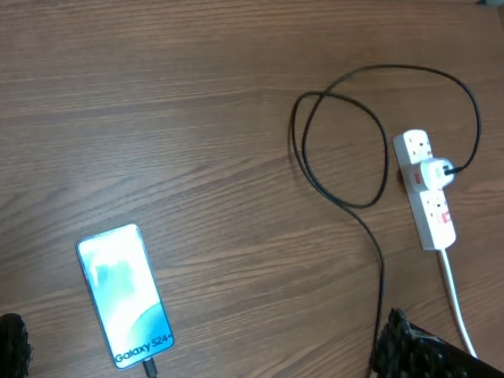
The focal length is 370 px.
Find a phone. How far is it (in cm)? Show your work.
Pixel: (112, 253)
Endpoints: (105, 233), (146, 358)
Apparent size = √((146 - 105)² + (358 - 233)²) = 132 px
True size ≈ 15.7 cm
Depth = focal length × true size / apparent size = 370 × 15.7 / 132 = 44.0 cm
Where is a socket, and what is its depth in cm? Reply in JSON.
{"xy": [413, 149], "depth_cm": 62.2}
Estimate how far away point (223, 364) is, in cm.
48.0
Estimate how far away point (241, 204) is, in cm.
52.2
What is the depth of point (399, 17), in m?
0.698
